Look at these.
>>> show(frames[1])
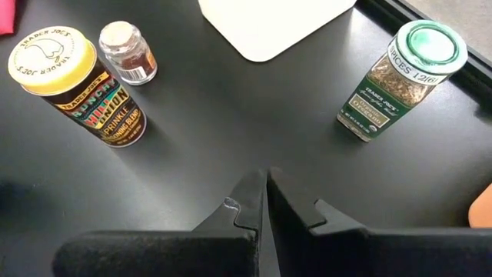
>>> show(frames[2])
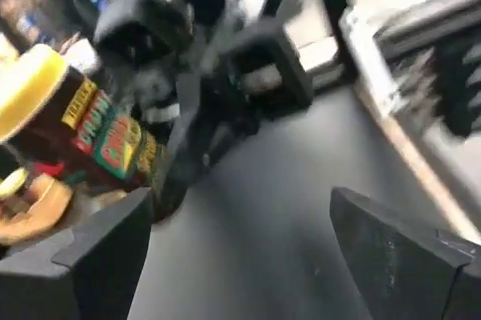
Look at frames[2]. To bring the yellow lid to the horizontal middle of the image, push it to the right.
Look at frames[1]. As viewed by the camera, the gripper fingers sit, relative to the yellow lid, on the right.
